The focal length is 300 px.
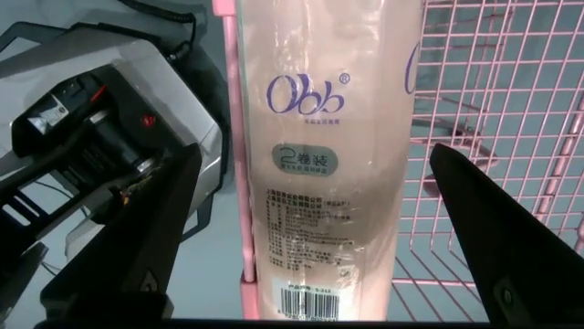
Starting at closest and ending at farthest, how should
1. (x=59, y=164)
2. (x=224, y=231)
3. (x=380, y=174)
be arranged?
(x=380, y=174), (x=59, y=164), (x=224, y=231)

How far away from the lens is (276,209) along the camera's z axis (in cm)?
13.3

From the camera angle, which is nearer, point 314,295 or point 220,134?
point 314,295

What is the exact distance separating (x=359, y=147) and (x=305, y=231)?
0.144 ft

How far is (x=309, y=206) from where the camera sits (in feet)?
0.42

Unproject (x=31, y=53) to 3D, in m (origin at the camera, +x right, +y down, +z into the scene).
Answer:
(-0.540, -0.240, 0.619)

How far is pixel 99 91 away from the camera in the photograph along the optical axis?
0.66 metres

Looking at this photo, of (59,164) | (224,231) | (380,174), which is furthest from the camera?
(224,231)

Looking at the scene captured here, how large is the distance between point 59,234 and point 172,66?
77.4 centimetres

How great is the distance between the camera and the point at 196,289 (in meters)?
1.11

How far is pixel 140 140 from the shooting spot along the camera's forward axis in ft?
2.28

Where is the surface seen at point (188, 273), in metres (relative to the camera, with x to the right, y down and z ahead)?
(-0.365, 0.380, 1.072)

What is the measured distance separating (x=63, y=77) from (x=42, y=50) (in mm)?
63

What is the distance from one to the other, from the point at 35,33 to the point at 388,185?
80.6 centimetres

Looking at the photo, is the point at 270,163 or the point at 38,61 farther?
the point at 38,61

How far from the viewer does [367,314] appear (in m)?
0.15

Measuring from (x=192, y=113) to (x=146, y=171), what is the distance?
203 millimetres

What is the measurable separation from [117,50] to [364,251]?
2.176 feet

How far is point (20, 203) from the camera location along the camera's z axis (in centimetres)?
47.8

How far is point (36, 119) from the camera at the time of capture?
69.7 cm

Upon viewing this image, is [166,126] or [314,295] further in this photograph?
[166,126]

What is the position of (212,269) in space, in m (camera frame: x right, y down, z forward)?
(-0.276, 0.358, 1.055)

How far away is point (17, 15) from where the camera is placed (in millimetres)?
749
